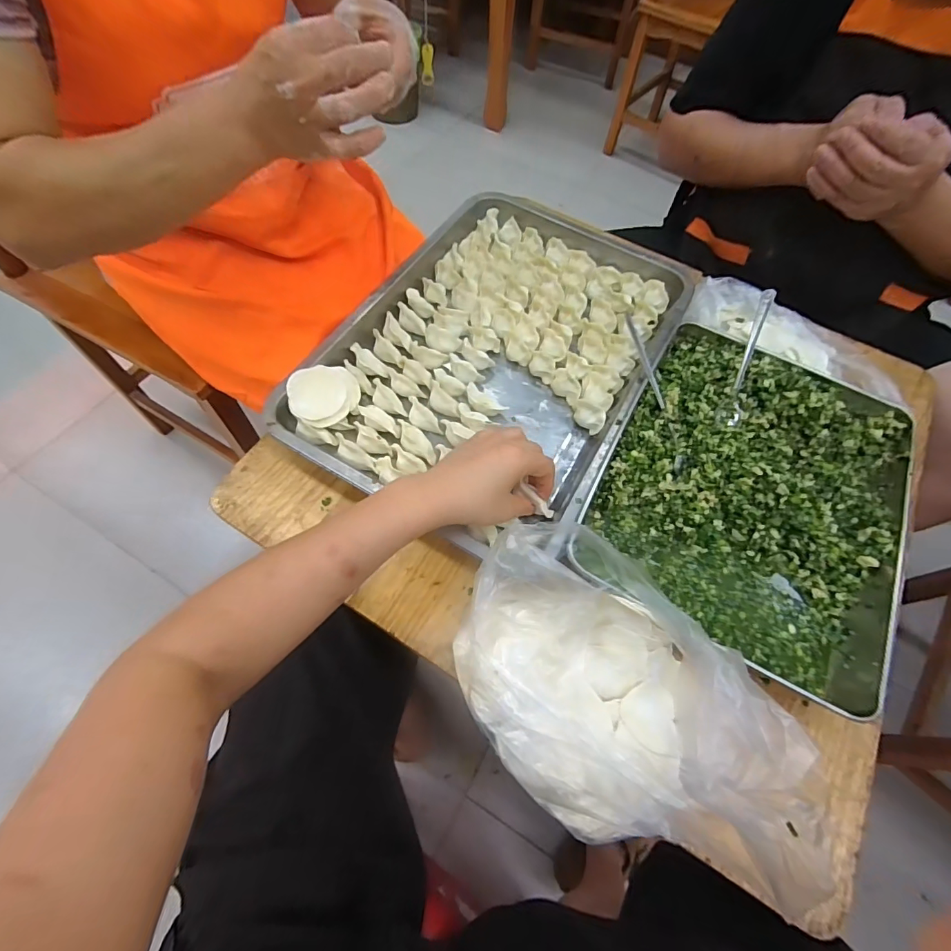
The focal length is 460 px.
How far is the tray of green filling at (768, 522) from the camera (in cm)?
48.8
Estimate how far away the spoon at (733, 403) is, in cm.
53.2
